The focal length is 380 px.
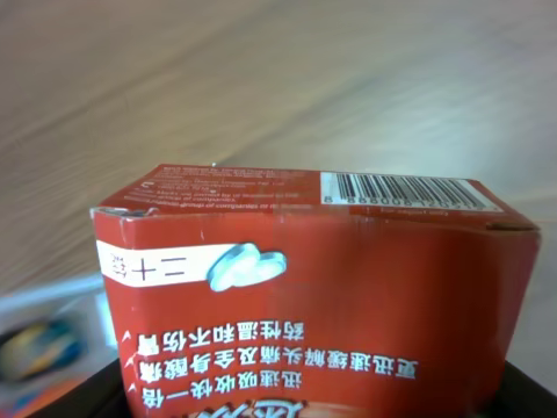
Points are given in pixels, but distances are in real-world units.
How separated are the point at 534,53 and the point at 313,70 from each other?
0.166 m

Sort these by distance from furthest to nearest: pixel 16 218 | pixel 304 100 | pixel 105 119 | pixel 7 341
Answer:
pixel 16 218 → pixel 105 119 → pixel 7 341 → pixel 304 100

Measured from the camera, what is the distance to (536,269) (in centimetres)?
24.9

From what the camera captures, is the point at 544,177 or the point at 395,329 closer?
the point at 395,329

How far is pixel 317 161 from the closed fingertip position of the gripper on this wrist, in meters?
0.234

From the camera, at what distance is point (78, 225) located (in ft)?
1.389

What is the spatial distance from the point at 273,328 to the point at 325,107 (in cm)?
27.6

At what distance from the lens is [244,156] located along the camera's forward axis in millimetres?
344

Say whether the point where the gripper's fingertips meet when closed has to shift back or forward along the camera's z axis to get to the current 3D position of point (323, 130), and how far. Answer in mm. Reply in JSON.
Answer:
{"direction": "forward", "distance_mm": 220}

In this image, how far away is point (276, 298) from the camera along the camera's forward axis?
6.0cm

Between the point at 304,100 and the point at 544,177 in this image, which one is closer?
the point at 544,177

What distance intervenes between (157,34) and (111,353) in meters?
0.329

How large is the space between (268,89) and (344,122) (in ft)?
0.253

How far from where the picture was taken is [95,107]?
41.8cm

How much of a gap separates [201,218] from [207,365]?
0.025 m

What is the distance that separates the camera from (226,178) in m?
0.074

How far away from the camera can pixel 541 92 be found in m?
0.250

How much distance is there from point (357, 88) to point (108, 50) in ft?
0.914

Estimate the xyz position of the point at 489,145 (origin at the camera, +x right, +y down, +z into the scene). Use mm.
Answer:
(154, -46, 263)

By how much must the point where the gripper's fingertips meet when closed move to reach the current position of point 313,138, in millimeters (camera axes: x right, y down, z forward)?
(24, -94, 223)

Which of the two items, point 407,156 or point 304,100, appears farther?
point 304,100

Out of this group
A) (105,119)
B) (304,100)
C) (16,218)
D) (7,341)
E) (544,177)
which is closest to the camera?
(544,177)

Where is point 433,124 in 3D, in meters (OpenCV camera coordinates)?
(0.119, -0.064, 0.279)

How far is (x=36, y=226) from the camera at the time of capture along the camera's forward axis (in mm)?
449

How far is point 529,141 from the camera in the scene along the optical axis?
0.252 metres

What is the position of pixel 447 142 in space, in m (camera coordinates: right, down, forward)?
(0.128, -0.050, 0.275)

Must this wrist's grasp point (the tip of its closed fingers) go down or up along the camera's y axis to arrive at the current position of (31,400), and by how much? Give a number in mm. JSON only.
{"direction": "down", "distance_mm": 148}
